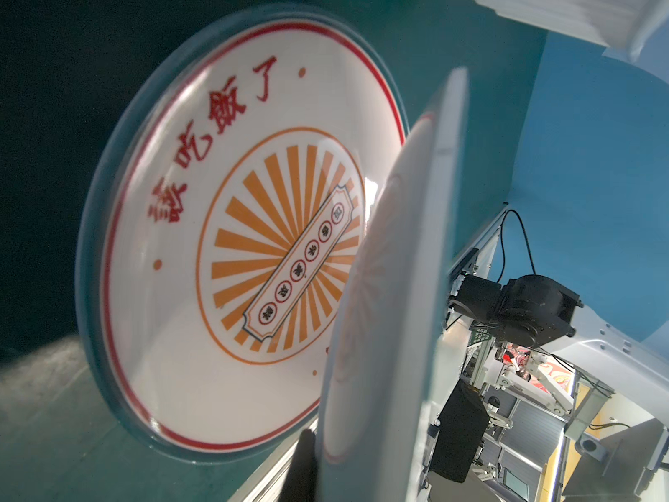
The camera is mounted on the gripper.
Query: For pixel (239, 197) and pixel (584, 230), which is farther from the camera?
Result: Pixel (584, 230).
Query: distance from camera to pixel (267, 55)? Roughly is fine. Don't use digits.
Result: Ten centimetres.
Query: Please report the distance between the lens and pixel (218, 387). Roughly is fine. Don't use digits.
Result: Thirteen centimetres.
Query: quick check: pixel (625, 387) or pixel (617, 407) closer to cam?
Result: Pixel (625, 387).
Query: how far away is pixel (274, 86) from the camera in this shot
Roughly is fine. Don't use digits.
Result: Eleven centimetres.
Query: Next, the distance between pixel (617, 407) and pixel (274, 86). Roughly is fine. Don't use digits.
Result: Ninety-five centimetres.
